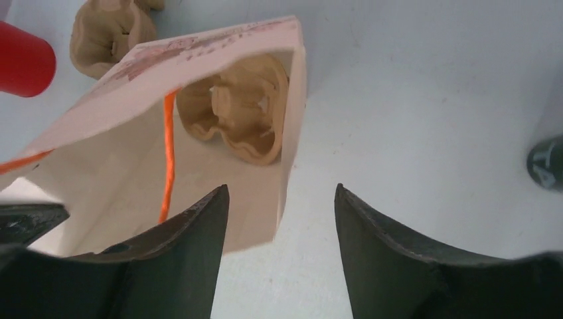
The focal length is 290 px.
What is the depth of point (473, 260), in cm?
6.3
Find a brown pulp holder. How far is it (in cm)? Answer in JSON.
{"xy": [114, 26], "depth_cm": 40.1}
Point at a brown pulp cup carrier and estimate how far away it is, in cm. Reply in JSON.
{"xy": [231, 104], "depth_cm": 30.9}
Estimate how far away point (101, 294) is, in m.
0.049
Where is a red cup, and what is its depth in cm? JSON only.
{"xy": [28, 60], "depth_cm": 43.9}
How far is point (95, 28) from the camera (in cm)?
38.7
